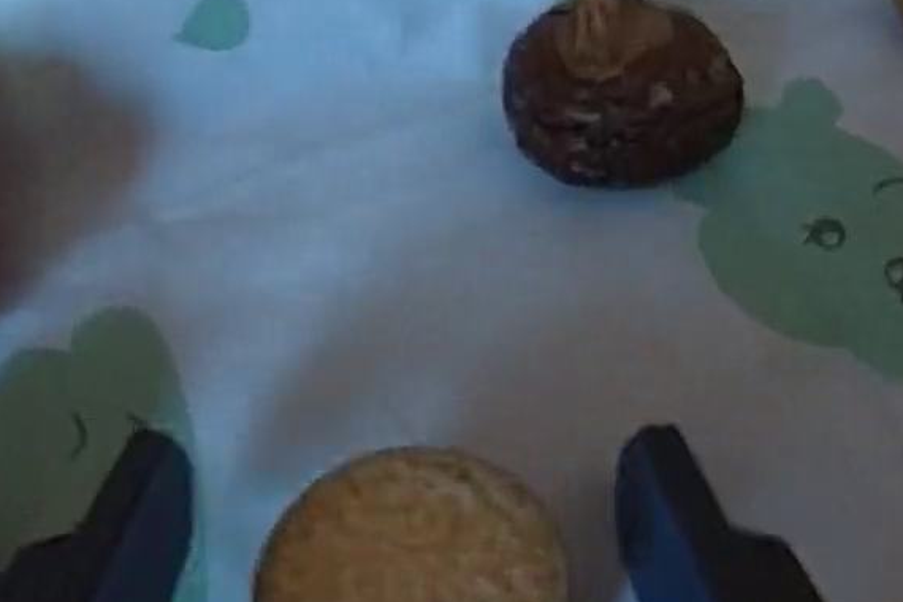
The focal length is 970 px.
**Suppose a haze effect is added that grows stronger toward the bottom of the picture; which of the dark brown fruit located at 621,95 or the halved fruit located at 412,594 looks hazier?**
The halved fruit.

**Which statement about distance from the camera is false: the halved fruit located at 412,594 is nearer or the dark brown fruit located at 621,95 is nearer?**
The dark brown fruit is nearer.

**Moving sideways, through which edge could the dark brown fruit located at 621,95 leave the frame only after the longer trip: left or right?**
Left.

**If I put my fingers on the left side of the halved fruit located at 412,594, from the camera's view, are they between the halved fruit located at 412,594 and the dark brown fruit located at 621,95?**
No.

